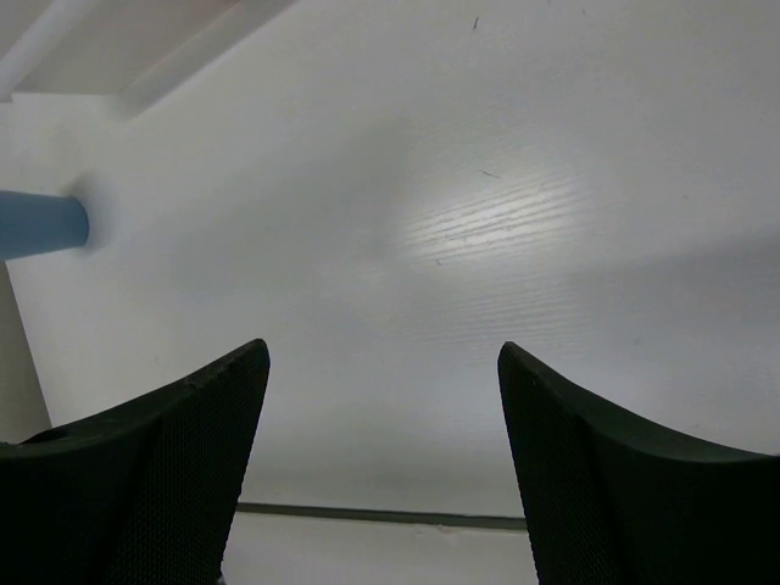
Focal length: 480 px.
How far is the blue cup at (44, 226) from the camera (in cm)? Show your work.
Physical span ≈ 6.4 cm
Endpoints: (44, 195), (44, 251)
Apparent span = 251 − 195 = 56 px
Depth = focal length × physical span / apparent span = 480 × 6.4 / 56 = 54.9 cm
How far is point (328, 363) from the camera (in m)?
0.414
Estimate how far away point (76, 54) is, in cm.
38.5
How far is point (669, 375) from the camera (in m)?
0.284
